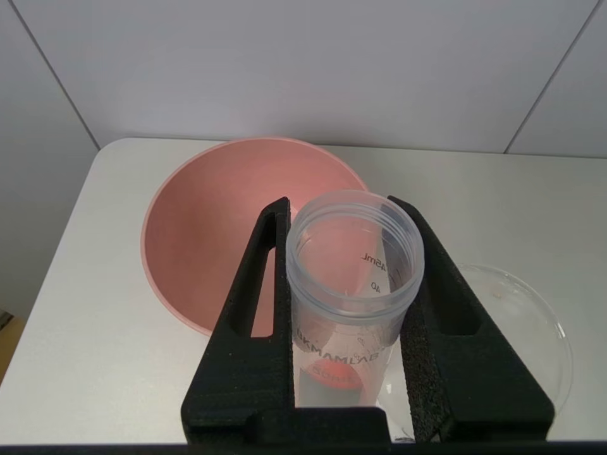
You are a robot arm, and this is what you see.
Q1. what depth is pixel [259, 101] at
A1. 34.9 centimeters

Q2. Let me know the depth of pixel [122, 284].
A2. 32.5 centimeters

Q3. Could you check if pixel [398, 260] is closer to the camera than 5 centimeters? (yes/no)
A3. no

Q4. What's the range from the camera to pixel [104, 416]?
A4. 27.7 centimeters

Q5. Guess how far pixel [29, 139] is from the lens.
A5. 39.6 centimeters

Q6. how far is pixel [398, 260] from pixel [576, 223] in real life
A6. 32.5 centimeters

